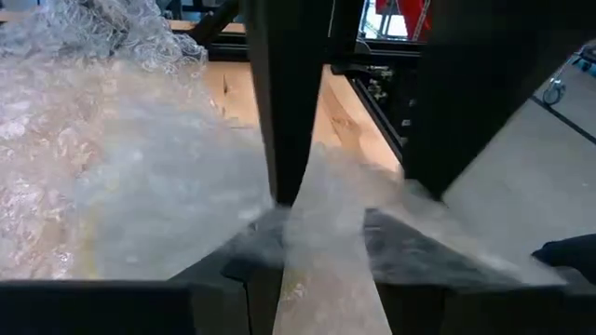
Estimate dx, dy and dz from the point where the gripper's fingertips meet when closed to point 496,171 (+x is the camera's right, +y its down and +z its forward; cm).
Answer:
(93.1, -1.5, 132.4)

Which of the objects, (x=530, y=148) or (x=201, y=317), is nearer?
(x=201, y=317)

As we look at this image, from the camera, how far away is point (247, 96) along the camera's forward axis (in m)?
0.365

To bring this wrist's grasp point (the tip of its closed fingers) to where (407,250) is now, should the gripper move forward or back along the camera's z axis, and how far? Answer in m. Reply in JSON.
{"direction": "back", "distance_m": 0.035}

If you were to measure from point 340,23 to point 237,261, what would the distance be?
42.1 cm

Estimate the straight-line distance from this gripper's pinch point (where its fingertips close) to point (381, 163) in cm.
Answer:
20.8

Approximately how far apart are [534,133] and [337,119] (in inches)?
75.30

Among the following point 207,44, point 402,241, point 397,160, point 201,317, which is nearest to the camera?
point 201,317

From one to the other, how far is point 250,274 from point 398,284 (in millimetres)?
41

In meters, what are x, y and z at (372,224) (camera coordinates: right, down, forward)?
(0.023, 0.017, 0.096)

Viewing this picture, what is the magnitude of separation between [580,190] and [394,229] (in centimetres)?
183.8

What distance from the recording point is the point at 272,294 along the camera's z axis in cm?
7.8

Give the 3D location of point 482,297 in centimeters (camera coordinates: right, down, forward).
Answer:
(3.0, 2.1, 5.0)

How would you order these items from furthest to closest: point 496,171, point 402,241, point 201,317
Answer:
point 496,171 > point 402,241 > point 201,317

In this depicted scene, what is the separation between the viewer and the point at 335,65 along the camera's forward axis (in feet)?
1.466

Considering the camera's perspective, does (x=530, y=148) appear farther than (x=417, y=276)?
Yes

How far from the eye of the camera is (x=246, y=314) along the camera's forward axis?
0.174ft

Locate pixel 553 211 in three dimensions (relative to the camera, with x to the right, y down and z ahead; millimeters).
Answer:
(1080, 175, 1272)

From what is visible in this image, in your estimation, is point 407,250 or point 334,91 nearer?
point 407,250

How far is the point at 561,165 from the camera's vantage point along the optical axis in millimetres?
1533

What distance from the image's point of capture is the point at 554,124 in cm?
185.1

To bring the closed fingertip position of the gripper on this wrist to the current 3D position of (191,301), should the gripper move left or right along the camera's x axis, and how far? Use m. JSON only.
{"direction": "left", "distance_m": 0.022}

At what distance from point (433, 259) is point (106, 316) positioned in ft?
0.205

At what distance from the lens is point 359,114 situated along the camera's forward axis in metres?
0.367

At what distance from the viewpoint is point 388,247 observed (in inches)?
3.31

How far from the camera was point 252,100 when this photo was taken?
36.2 centimetres
